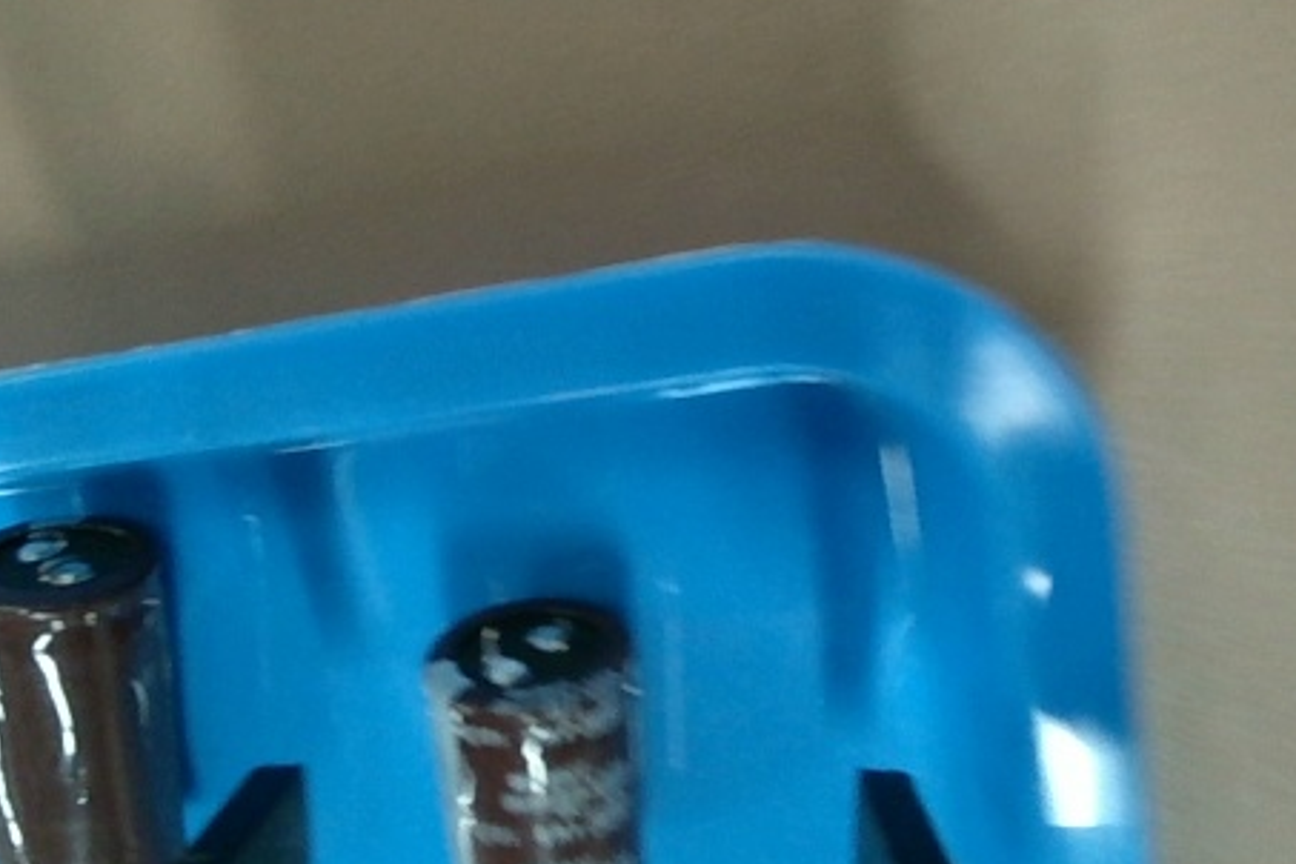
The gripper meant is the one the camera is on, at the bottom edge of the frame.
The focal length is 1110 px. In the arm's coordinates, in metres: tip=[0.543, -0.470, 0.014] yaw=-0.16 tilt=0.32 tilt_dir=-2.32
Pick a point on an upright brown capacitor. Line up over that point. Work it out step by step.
Upright brown capacitor: at (539, 782)
Spot straight below the gripper: (580, 846)
Error right in the picture ≈ -0.004 m
Error up in the picture ≈ 0.014 m
Picture right, in the arm's axes = (cos(yaw), sin(yaw)) = (cos(-0.16), sin(-0.16)) = (0.987, -0.159)
Picture up, in the arm's axes = (-sin(yaw), cos(yaw)) = (0.159, 0.987)
Move = error right × picture right + error up × picture up = -0.004 × (0.987, -0.159) + 0.014 × (0.159, 0.987) = (-0.002, 0.014) m
New position = tip + move = (0.543, -0.470) + (-0.002, 0.014) = (0.541, -0.456) m
Distance to move = √((-0.002)² + 0.014²) = 0.014 m
Already lined up (within 0.02 m)? 0.014 < 0.02, so yes
